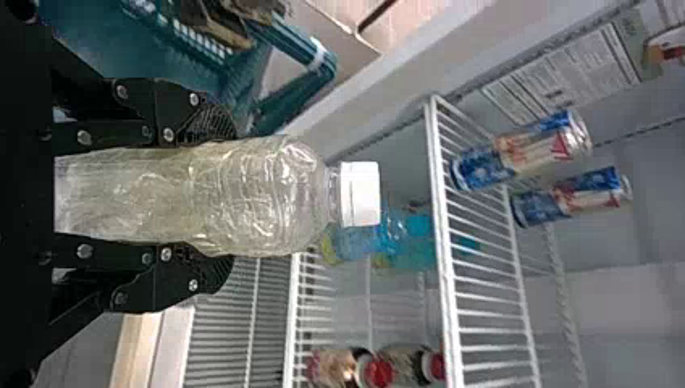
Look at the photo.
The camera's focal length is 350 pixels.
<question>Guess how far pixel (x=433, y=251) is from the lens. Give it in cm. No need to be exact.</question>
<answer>about 55 centimetres</answer>
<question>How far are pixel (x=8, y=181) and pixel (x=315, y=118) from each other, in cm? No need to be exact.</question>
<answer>about 45 centimetres</answer>
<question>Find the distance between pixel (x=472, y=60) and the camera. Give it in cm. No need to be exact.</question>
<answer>about 39 centimetres</answer>
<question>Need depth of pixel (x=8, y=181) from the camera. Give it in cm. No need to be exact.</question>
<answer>about 8 centimetres</answer>
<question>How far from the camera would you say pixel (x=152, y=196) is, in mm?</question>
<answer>about 146 millimetres</answer>
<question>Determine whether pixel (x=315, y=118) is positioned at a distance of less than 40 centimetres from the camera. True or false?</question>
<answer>false</answer>
